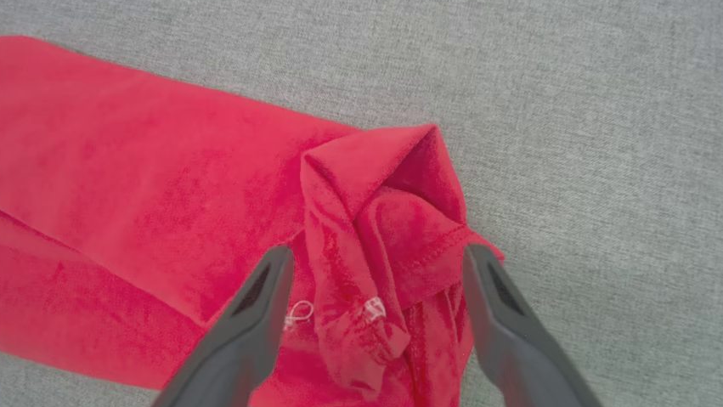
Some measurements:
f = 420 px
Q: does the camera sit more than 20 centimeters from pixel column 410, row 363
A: no
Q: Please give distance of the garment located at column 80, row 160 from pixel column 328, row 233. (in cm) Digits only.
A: 13.1
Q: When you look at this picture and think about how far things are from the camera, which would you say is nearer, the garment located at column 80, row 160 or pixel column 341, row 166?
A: pixel column 341, row 166
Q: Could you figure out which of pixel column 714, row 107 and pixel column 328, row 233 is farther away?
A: pixel column 714, row 107
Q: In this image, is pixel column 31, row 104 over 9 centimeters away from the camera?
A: yes
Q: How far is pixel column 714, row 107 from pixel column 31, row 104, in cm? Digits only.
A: 31.3
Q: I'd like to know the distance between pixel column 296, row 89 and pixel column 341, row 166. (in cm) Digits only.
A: 5.8
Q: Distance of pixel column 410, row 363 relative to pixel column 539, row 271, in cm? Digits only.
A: 6.2
